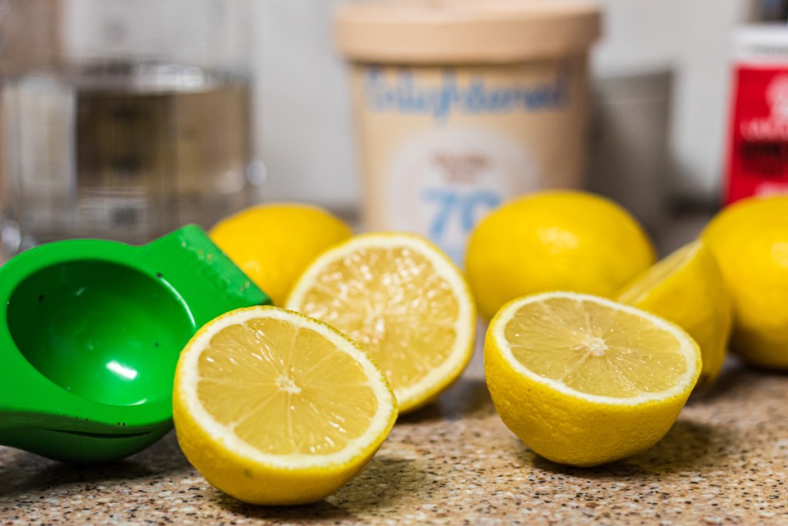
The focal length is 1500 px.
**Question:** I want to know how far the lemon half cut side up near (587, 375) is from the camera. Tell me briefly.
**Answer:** Around 435 millimetres.

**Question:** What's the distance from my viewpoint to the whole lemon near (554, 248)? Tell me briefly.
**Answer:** The camera is 535 millimetres from the whole lemon near (554, 248).

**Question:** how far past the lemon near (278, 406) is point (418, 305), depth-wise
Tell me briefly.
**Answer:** Something like 94 millimetres.

